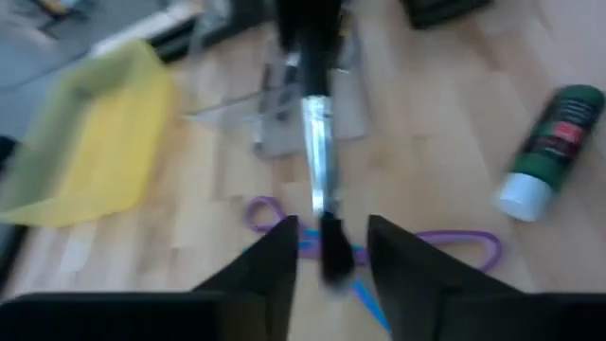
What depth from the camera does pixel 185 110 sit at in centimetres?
42.7

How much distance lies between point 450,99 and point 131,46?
1.492ft

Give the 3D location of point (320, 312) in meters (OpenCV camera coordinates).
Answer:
(0.011, 0.107, 0.236)

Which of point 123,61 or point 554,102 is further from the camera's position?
point 123,61

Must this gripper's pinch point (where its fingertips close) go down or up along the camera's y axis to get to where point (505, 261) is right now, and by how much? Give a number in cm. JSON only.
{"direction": "down", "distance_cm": 4.1}

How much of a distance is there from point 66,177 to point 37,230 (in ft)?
0.271

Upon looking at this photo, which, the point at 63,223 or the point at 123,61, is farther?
the point at 123,61

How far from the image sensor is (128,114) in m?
0.387

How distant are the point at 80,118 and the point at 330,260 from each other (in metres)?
0.586

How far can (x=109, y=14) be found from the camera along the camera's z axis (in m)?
3.213

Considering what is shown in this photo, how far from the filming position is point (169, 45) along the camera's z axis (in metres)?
0.493

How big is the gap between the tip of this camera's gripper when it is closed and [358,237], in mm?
150

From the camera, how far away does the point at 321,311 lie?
0.775ft

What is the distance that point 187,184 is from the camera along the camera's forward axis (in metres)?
0.358

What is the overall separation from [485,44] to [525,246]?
19.4 centimetres

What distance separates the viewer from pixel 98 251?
363mm

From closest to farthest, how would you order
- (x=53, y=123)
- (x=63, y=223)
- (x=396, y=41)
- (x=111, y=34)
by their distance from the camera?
(x=396, y=41) → (x=63, y=223) → (x=53, y=123) → (x=111, y=34)

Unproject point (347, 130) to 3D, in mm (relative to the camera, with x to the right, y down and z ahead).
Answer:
(41, -43, 305)

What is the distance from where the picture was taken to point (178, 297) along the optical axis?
35mm

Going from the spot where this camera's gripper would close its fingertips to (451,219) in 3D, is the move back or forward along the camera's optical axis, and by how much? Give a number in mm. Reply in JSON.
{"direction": "forward", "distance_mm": 121}

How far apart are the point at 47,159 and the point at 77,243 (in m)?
0.166

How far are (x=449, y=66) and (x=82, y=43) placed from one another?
3.935 m

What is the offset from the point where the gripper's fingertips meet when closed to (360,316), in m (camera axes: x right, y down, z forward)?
(0.030, 0.086, 0.115)

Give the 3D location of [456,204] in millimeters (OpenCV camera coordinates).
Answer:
(116, 24, 234)

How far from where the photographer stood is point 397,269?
0.262 feet

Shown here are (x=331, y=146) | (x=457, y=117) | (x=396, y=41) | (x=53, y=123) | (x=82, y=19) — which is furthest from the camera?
(x=82, y=19)

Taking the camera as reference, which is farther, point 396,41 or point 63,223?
point 63,223
